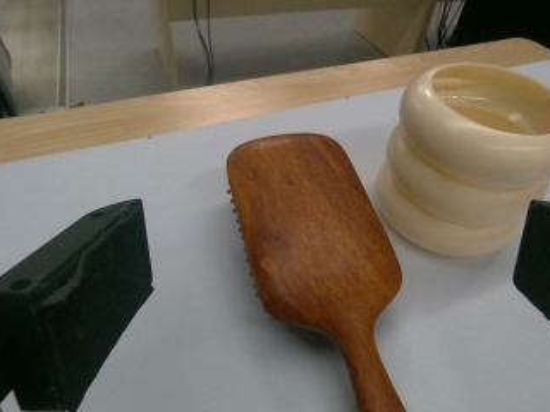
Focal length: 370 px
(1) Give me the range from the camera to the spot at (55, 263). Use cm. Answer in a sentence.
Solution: In camera coordinates, the spot at (55, 263) has a depth of 6.4 cm.
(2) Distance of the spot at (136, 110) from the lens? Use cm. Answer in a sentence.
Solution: From where the picture was taken, the spot at (136, 110) is about 39.1 cm away.
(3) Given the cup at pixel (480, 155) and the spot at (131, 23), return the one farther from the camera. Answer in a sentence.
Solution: Seen from the camera, of the cup at pixel (480, 155) and the spot at (131, 23) the further one is the spot at (131, 23).
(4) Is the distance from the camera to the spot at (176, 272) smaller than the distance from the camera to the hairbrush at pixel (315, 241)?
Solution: nope
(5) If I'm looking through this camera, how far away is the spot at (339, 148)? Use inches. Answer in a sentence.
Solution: Seen from the camera, the spot at (339, 148) lies at a depth of 10.0 in.
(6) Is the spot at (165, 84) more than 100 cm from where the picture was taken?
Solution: yep
